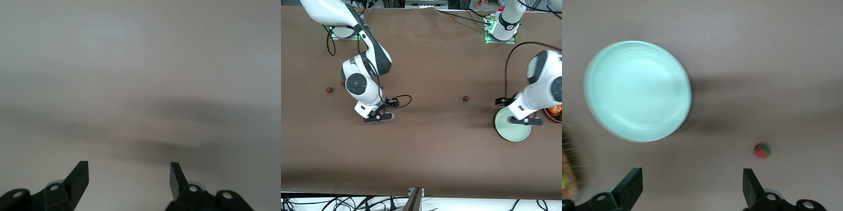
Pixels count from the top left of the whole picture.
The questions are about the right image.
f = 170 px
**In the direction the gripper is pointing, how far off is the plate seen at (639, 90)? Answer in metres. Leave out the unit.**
0.187

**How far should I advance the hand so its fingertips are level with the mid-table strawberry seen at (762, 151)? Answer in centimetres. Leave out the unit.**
20.9

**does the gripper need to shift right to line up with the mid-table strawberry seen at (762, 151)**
yes

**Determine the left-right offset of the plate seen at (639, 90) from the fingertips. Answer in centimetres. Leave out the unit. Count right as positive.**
-12.1

